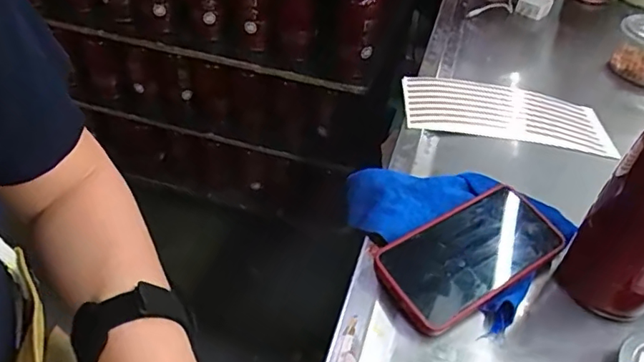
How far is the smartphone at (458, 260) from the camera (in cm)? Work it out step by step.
Edge pixels: (395, 302), (534, 207)
True span parallel to the image plane ~ 14.6 cm
Span in pixels = sqrt((534 - 395)**2 + (302 - 207)**2) = 168 px
Focal length ~ 520 px
Distance from the camera = focal length * true span / span in pixels = 520 * 14.6 / 168 = 45.2 cm
